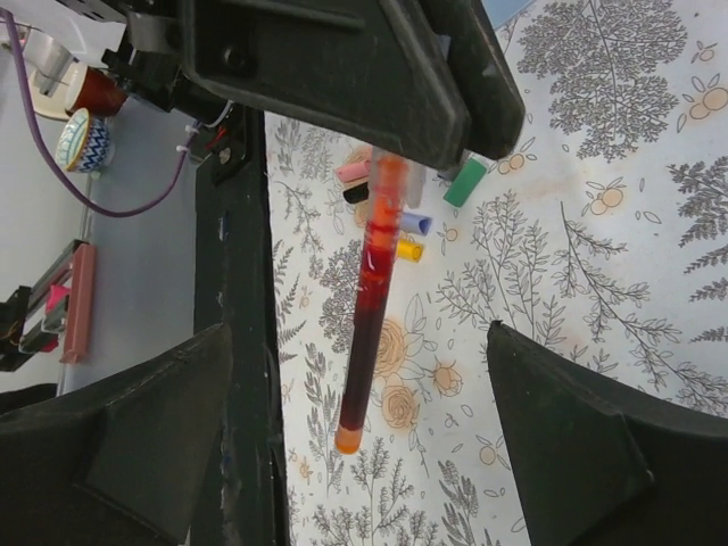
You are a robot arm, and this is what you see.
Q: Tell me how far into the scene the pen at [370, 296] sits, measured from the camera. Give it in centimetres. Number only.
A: 12.7
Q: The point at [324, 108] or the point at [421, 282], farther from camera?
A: point at [421, 282]
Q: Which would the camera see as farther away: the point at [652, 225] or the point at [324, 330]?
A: point at [324, 330]
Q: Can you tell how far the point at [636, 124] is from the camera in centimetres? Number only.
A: 22.6
